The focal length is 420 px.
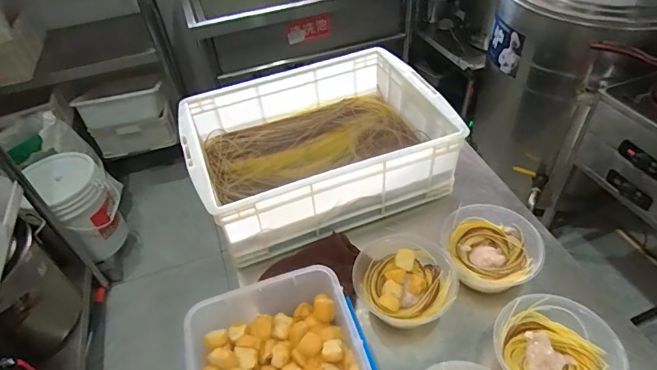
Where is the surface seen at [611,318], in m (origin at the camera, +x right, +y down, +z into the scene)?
(0.460, 0.217, 0.688)

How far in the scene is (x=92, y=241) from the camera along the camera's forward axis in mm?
1625

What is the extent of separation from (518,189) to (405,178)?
112.4cm

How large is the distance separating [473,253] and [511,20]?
1.139 metres

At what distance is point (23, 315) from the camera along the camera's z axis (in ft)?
3.930

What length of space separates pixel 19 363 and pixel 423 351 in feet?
3.619

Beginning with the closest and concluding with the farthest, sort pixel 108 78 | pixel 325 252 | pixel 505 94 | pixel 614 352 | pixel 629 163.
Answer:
pixel 614 352 < pixel 325 252 < pixel 629 163 < pixel 505 94 < pixel 108 78

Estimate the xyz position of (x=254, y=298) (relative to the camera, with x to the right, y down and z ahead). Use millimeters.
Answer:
(-116, 177, 664)

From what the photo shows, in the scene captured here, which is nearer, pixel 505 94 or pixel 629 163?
pixel 629 163

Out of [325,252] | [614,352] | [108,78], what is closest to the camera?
[614,352]

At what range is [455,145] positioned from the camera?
0.820 m

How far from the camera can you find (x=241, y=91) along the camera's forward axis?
1.000 meters

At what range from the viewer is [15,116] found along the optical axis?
1.716 meters

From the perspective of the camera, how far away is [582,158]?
1326 mm

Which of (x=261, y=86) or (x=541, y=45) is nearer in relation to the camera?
(x=261, y=86)

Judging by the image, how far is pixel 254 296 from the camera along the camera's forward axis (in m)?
0.662

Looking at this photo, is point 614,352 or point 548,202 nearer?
point 614,352

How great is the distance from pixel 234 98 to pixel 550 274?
2.485 feet

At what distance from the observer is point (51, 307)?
130.9 cm

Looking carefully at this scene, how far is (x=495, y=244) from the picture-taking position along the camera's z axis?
2.588ft

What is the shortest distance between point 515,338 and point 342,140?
0.544m

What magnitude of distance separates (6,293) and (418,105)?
1.182 m

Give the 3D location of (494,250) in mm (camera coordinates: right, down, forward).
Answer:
(301, 119, 768)
